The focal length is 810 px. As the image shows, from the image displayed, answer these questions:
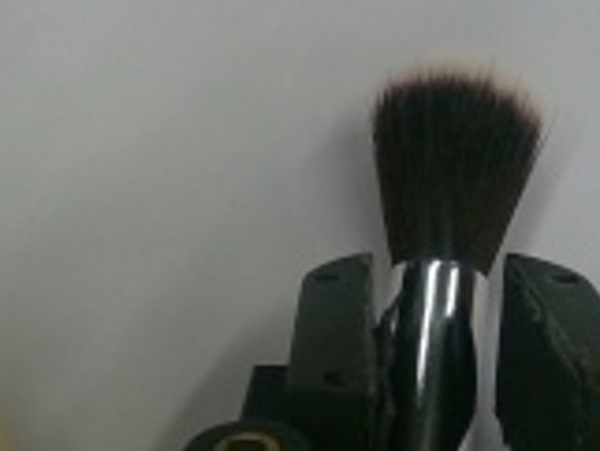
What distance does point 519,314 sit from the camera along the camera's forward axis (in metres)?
0.089

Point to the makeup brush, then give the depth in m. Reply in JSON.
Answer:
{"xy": [437, 288], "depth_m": 0.095}

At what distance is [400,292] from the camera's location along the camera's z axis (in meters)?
0.097

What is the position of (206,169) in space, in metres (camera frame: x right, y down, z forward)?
(-0.016, -0.009, 0.143)

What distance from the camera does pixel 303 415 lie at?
0.241ft

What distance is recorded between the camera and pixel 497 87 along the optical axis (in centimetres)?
10.0

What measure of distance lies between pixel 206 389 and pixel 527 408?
57 millimetres

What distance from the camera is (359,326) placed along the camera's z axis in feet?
0.279

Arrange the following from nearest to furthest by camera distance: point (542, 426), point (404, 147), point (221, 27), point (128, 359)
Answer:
point (542, 426), point (404, 147), point (128, 359), point (221, 27)

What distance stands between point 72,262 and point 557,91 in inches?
3.47

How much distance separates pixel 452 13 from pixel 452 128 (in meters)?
0.061

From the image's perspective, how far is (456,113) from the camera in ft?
0.320

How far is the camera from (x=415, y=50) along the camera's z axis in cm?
14.8

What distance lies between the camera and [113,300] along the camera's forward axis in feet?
0.440

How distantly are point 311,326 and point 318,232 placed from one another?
0.050 metres

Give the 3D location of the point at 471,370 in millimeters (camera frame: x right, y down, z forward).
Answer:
(20, 17, 94)

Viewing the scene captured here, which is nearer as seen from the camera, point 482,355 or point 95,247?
point 482,355

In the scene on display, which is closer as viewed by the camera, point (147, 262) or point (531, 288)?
point (531, 288)
